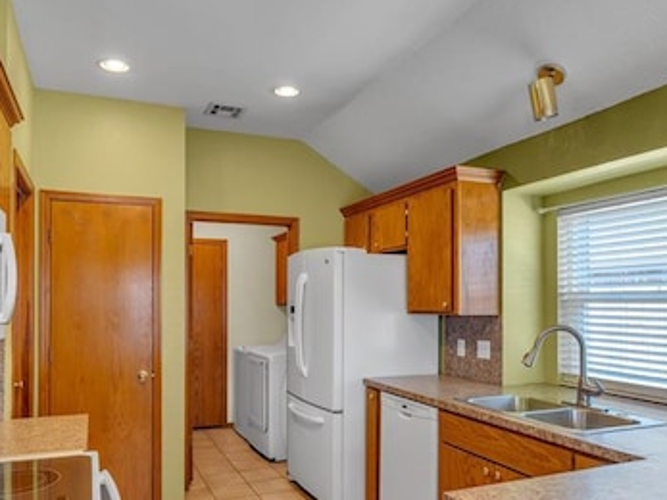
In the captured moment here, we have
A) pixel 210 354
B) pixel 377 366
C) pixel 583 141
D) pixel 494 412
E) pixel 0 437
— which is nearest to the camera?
pixel 0 437

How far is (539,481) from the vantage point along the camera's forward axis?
1558 mm

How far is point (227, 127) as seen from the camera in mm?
4331

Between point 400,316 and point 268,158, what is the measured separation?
5.28 ft

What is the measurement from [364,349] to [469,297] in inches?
29.7

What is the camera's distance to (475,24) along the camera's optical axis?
8.93 ft

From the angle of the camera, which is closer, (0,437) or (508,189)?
(0,437)

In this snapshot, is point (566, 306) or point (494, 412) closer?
point (494, 412)

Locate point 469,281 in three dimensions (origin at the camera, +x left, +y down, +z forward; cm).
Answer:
(-79, 19, 342)

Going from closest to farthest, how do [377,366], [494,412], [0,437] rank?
[0,437] < [494,412] < [377,366]

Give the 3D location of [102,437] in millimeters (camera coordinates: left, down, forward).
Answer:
(1437, 1170, 3515)

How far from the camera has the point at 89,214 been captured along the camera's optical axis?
143 inches

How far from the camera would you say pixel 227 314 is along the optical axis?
6.29m

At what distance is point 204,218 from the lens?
427 cm

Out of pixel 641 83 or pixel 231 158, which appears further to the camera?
pixel 231 158

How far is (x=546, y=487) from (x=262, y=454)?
3.88 metres

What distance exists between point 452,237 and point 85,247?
224 cm

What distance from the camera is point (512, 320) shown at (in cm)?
349

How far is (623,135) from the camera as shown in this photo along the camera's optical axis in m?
2.80

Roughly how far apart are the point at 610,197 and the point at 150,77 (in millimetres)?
2627

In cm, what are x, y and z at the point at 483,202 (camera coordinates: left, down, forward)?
(-88, -27, 350)

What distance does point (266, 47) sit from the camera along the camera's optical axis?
9.98ft

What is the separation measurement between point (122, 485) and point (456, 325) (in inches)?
93.5
